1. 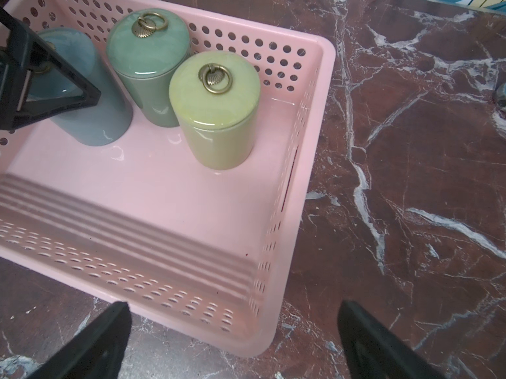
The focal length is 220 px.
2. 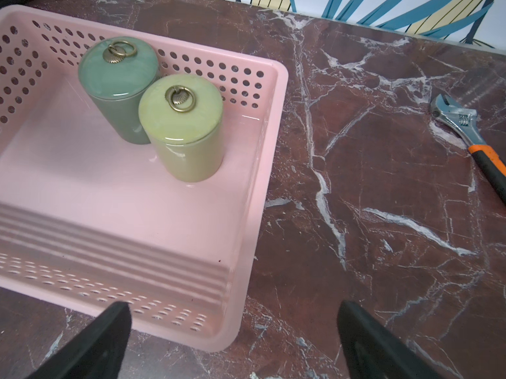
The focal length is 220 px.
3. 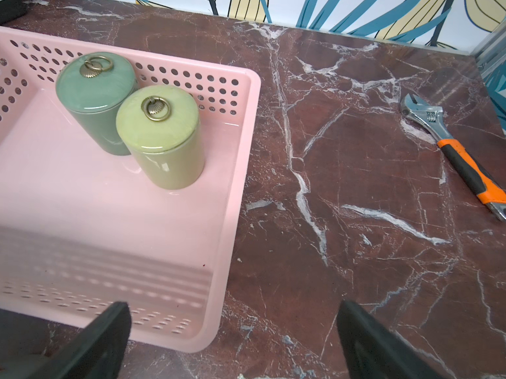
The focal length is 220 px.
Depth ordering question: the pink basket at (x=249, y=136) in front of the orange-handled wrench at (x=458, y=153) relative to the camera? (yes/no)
Yes.

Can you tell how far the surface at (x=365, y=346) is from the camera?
83 mm.

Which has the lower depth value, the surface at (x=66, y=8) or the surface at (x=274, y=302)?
The surface at (x=274, y=302).

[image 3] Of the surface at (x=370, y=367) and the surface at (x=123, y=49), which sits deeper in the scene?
The surface at (x=123, y=49).

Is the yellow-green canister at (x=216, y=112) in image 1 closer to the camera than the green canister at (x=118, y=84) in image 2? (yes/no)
Yes.

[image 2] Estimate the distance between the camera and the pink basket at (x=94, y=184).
251 mm.

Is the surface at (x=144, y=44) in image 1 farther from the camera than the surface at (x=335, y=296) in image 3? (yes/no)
No.

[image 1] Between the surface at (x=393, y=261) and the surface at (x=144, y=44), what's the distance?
314 mm.

